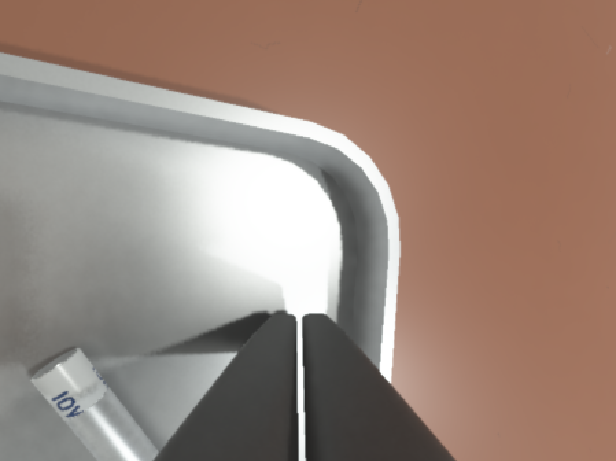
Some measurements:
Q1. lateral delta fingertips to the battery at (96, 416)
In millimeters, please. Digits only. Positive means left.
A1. 47

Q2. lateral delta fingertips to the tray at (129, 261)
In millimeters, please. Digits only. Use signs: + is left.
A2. 44

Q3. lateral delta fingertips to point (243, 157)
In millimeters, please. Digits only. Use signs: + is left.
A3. 16

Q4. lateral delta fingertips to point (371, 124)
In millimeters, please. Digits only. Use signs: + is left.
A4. -25

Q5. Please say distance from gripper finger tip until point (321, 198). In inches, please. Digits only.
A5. 1.7

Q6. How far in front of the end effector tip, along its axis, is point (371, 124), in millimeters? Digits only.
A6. 38

